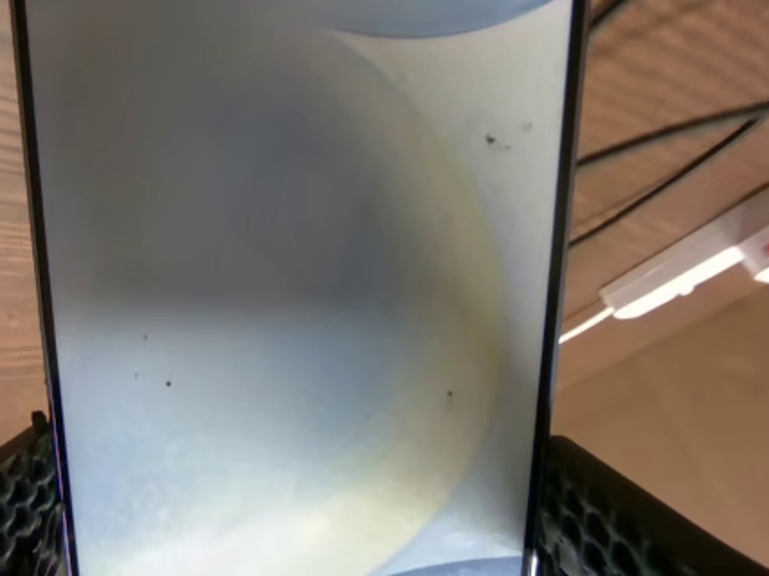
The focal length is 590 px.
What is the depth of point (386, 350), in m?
0.084
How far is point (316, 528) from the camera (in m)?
0.090
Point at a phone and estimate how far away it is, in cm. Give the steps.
Position in the image: (299, 83)
Edge pixels: (36, 252), (564, 252)
Apparent size = 564 - 36 = 528 px
Physical size ~ 7.4 cm
Depth = focal length * physical size / apparent size = 590 * 7.4 / 528 = 8.3 cm
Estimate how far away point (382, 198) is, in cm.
7.9
